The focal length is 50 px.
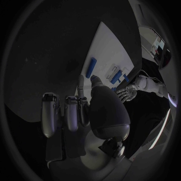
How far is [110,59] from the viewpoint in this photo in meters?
0.148

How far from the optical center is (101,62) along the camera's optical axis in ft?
0.471

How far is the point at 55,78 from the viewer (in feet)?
0.394

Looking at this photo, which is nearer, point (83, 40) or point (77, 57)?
point (83, 40)

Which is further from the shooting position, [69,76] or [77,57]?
[69,76]

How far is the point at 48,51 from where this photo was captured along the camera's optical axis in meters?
0.068

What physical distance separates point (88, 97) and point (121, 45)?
0.750 feet

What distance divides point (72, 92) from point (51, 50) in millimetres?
152

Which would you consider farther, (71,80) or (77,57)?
(71,80)

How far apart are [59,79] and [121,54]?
0.720 feet

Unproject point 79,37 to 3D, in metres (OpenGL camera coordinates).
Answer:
(-0.019, 0.082, -0.077)

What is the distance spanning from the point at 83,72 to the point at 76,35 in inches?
3.28

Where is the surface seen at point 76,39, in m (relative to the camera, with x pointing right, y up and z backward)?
(-0.026, 0.078, -0.078)

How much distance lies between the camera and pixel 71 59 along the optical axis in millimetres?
105

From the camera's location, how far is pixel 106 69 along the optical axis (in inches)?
7.00

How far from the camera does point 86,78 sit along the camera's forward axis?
0.170 metres

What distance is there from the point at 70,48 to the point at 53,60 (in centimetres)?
4.3

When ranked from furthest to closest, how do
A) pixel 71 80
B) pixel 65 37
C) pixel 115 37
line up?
pixel 71 80
pixel 115 37
pixel 65 37

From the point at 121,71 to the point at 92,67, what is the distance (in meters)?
0.163

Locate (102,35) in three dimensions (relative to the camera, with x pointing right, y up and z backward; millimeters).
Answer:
(29, 96, -85)

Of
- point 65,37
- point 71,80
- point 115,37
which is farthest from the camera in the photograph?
point 71,80

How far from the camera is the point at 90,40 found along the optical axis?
0.289 feet

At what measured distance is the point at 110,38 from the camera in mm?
95
